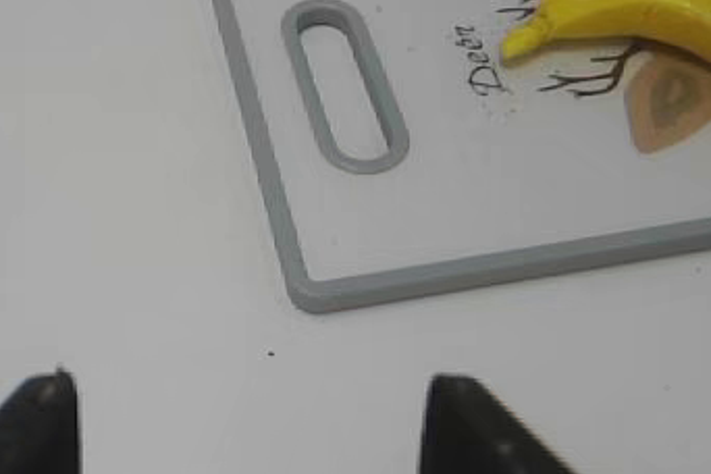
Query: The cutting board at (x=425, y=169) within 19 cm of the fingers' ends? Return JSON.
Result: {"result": false}
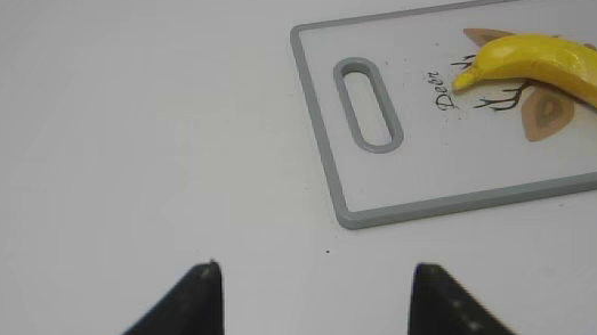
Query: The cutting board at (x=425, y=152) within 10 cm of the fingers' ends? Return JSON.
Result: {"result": false}
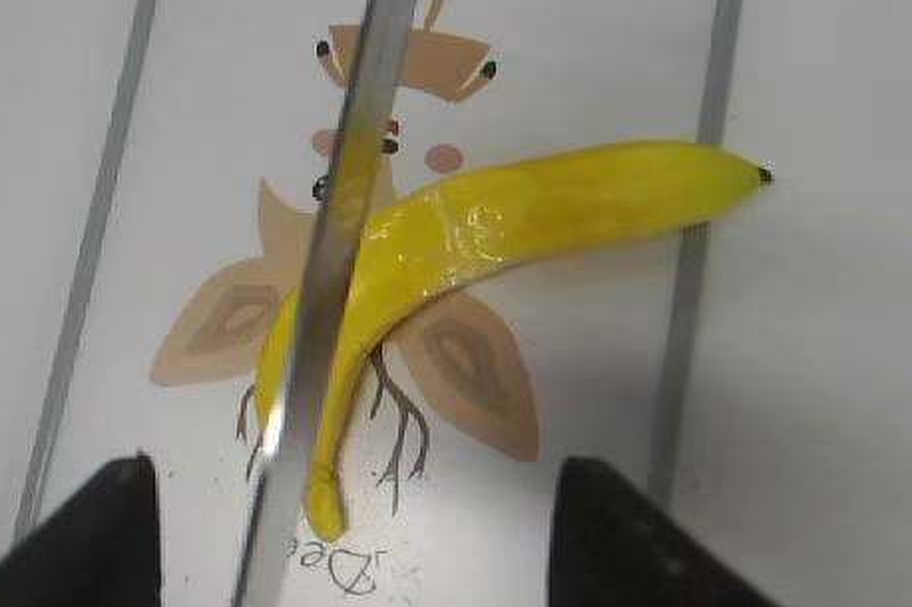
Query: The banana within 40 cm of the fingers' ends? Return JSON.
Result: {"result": true}
